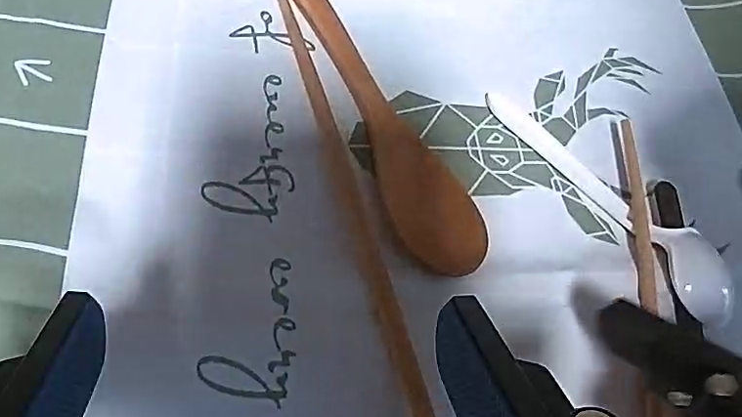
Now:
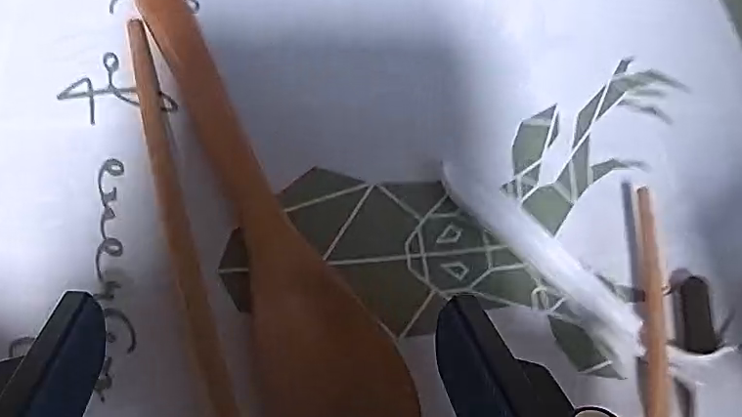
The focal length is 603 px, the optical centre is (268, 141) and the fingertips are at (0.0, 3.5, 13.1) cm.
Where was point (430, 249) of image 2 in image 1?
[483, 145]
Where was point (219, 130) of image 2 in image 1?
[348, 62]
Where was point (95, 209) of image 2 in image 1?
[262, 104]
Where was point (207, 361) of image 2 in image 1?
[346, 198]
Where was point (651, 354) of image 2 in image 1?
[637, 231]
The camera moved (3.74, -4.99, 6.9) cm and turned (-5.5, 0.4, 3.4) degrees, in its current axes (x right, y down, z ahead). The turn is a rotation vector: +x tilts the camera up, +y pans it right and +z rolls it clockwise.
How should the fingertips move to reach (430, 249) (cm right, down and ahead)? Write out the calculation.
In image 1: (483, 145)
Lens distortion: small
Without the rotation = (483, 145) rotated by (5.5, -0.4, -3.4) degrees = (477, 74)
Parallax in y = 74 - 249 = -175 px
Pixels from centre = 74 - 141 = -67 px
Depth = (focal length · move down - pixels from centre · move ahead) / parallax = (603 · (-4.99) - (-67) · 6.9) / (-175) = (-3008.97 - (-462.3)) / (-175) = -2546.67 / (-175) = 14.6 cm
Right of the camera ≈ 4.1 cm
Down from the camera ≈ 2.7 cm
From the fingertips = (right, down, depth) - fingertips = (4.1, 2.7, 14.6) - (0.0, 3.5, 13.1) = (4.1, -0.8, 1.5) cm
Would closing now pinch that exact spot? no
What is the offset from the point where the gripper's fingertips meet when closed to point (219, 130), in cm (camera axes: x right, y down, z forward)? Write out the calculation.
In image 1: (348, 62)
Lens distortion: small
Without the rotation = (348, 62) rotated by (5.5, -0.4, -3.4) degrees = (338, -2)
Parallax in y = -2 - 130 = -132 px
Pixels from centre = -2 - 141 = -143 px
Depth = (focal length · move down - pixels from centre · move ahead) / parallax = (603 · (-4.99) - (-143) · 6.9) / (-132) = (-3008.97 - (-986.7)) / (-132) = -2022.27 / (-132) = 15.3 cm
Right of the camera = (x - centre x) · depth / focal length = (219 - 268) · 15.3 / 603 = -1.2 cm
Down from the camera = (y - centre y) · depth / focal length = (130 - 141) · 15.3 / 603 = -0.3 cm
From the fingertips = (right, down, depth) - fingertips = (-1.2, -0.3, 15.3) - (0.0, 3.5, 13.1) = (-1.2, -3.8, 2.2) cm
Would closing now pinch that exact spot? no
